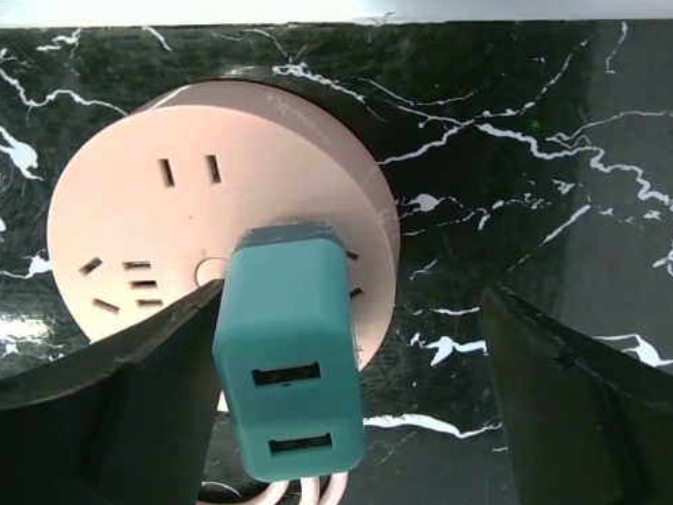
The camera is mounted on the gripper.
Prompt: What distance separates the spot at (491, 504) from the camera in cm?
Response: I'd say 22.5 centimeters.

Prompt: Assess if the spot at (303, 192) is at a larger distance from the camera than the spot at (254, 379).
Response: Yes

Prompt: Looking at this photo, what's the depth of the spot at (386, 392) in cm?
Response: The depth is 20.2 centimeters.

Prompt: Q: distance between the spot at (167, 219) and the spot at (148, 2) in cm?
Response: Approximately 6.6 centimeters.

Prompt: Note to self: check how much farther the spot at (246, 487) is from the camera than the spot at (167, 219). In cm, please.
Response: by 9.1 centimeters

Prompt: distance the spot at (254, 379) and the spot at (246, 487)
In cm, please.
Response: It's about 14.7 centimeters.

